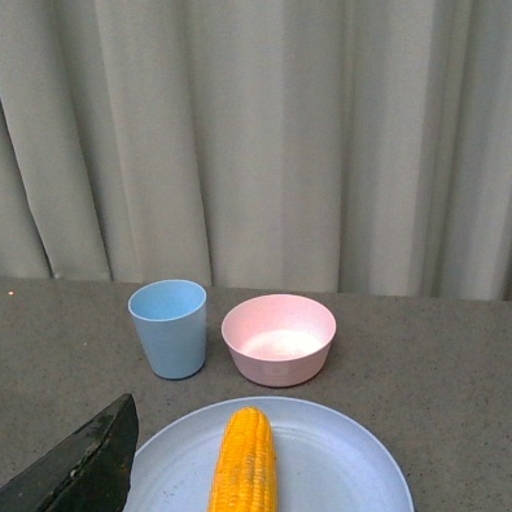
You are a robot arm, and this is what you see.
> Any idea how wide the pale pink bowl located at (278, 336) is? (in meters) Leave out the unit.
0.111
